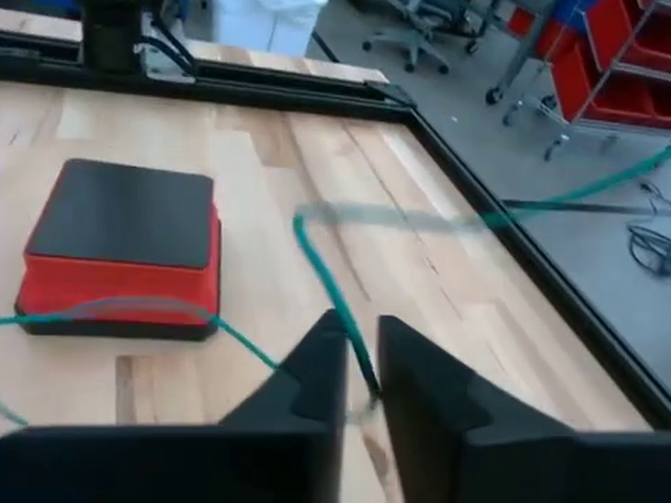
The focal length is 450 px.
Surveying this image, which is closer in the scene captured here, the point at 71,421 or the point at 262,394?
the point at 262,394

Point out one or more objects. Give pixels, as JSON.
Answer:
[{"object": "cord", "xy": [326, 277]}]

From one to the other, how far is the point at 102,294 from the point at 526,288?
0.35m

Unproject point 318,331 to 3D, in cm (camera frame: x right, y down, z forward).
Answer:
(-0.4, 1.6, 9.2)

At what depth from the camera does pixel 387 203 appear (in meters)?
0.46

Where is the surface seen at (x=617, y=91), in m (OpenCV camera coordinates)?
(1.691, -0.961, 2.751)

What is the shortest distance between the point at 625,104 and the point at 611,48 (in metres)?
0.45

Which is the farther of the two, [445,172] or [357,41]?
[357,41]

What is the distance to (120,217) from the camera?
0.26 meters

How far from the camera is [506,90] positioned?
3291mm

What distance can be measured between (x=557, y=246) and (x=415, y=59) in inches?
77.40

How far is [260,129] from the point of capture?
49.8 cm

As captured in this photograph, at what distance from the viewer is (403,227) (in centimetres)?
43.5

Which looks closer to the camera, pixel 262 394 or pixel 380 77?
pixel 262 394

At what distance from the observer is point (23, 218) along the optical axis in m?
0.31

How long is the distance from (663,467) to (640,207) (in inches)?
124.79

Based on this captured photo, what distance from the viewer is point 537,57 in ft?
10.03

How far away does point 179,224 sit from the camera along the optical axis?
0.27m
